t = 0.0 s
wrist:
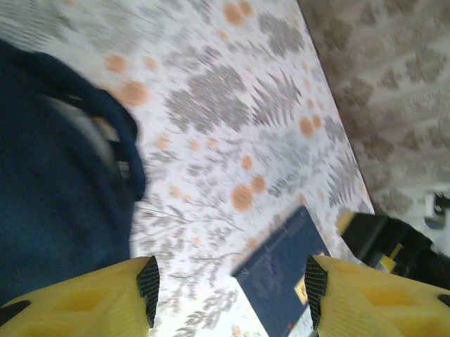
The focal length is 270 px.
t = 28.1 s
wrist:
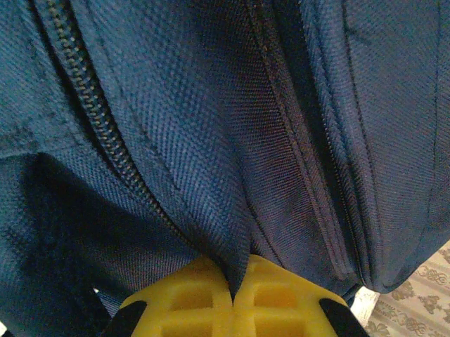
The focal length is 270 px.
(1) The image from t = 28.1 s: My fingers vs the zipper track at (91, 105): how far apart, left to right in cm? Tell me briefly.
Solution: Roughly 3.3 centimeters left for the zipper track at (91, 105).
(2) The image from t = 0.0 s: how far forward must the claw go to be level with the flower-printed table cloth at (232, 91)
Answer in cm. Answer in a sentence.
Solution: I'd say 36.7 centimeters.
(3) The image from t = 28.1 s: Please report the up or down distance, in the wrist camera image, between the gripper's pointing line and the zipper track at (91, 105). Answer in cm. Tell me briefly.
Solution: Target offset 5.8 centimeters up.
